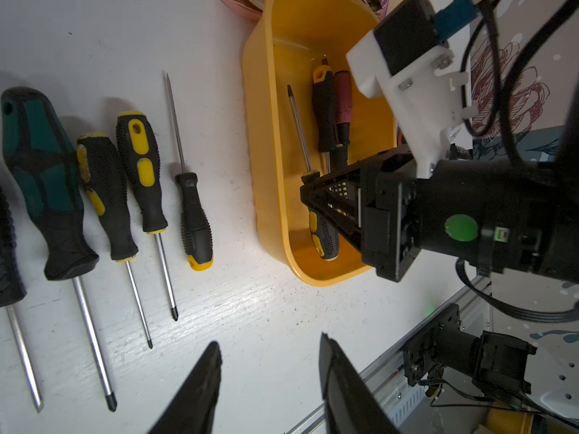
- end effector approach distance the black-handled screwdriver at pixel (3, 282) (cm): 4.7
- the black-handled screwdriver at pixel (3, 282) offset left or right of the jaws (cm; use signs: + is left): 15.6
